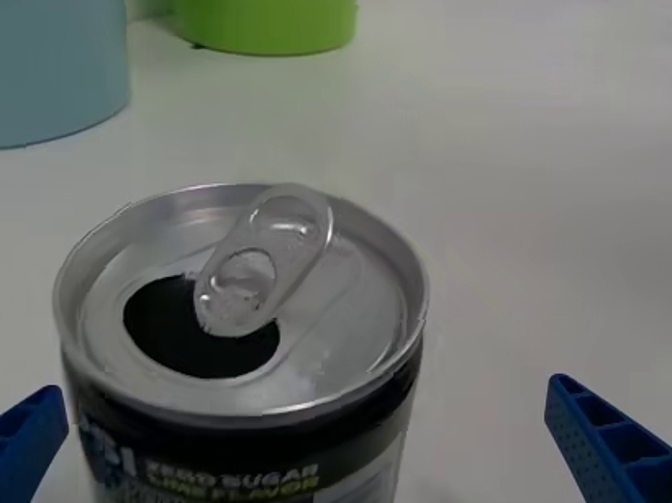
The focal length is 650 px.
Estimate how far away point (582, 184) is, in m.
0.334
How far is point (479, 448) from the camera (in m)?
0.190
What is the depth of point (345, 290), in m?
0.094
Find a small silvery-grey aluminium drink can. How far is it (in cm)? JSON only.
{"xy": [241, 405], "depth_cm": 7.6}
